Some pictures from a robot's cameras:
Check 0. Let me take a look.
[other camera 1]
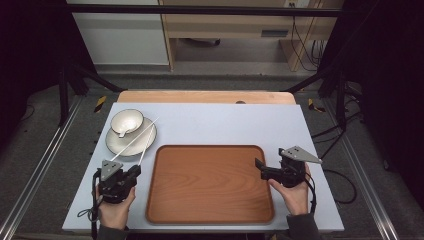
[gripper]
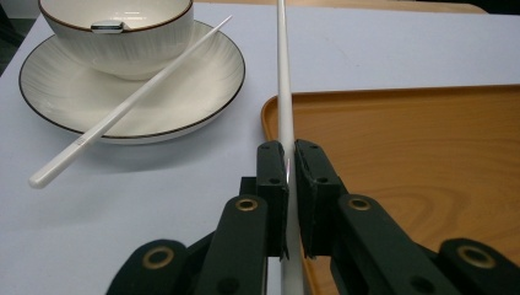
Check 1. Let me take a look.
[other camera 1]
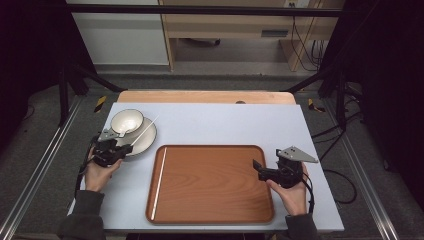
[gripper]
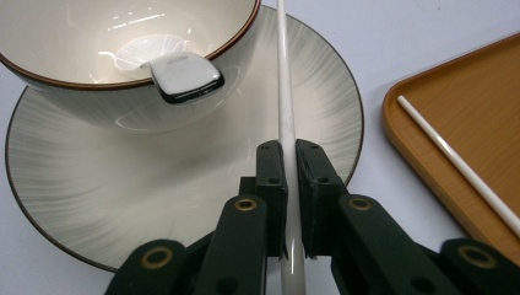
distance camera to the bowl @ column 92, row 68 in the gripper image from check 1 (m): 0.141
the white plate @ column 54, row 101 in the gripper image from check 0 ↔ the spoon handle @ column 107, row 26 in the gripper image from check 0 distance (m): 0.101
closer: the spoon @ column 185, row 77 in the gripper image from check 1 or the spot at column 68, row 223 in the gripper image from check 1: spoon @ column 185, row 77 in the gripper image from check 1
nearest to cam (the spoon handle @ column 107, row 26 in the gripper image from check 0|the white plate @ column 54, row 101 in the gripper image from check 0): spoon handle
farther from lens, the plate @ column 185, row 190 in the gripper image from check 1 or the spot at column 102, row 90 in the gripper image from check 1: plate @ column 185, row 190 in the gripper image from check 1
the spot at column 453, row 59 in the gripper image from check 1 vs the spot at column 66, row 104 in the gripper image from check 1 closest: spot at column 66, row 104 in the gripper image from check 1
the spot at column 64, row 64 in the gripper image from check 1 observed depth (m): 0.130
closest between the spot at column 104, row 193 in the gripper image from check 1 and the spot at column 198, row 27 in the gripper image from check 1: spot at column 104, row 193 in the gripper image from check 1
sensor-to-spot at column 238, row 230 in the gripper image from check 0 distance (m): 0.061
